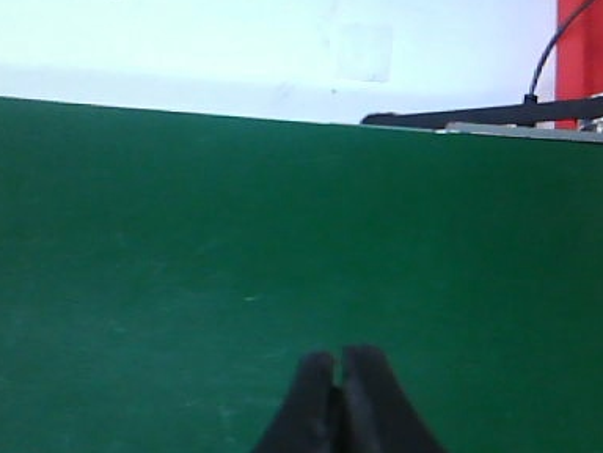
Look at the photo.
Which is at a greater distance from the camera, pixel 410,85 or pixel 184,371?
Pixel 410,85 is the more distant one.
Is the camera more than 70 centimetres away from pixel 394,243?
no
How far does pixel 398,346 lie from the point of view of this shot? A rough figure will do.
About 27 centimetres.
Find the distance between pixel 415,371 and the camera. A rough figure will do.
About 27 centimetres.
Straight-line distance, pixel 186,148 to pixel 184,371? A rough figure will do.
Close to 9 centimetres.
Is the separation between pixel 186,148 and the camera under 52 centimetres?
yes
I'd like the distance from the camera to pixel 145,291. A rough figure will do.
It's roughly 29 centimetres from the lens.
